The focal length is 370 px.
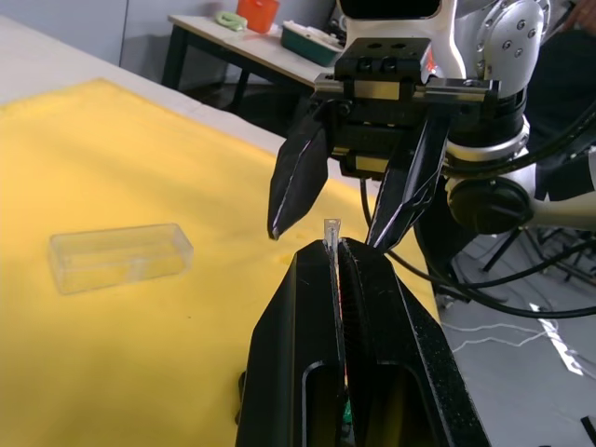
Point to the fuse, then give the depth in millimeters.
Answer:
(331,227), 103 millimeters

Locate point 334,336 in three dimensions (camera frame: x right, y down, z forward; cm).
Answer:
(0.6, 1.9, 6.2)

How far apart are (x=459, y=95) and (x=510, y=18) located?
3.93 inches

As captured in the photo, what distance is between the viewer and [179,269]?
0.930 ft

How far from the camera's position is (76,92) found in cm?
47.0

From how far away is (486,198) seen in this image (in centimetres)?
28.5

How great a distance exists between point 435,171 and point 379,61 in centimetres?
5.8

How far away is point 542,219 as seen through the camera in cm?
29.6

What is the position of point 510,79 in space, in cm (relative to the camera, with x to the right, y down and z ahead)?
(13.2, -8.9, 22.5)

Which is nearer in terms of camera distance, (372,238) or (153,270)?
(372,238)

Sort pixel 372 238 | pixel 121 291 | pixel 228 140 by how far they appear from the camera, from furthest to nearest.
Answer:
pixel 228 140, pixel 121 291, pixel 372 238

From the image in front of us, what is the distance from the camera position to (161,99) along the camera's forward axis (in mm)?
587

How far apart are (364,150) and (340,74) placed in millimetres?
36

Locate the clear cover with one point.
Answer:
(121, 257)

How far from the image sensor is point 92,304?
9.25 inches

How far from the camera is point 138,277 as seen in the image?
26.3 cm

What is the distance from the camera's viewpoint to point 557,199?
288 millimetres

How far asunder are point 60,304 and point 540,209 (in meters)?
0.35

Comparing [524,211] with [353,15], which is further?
[524,211]
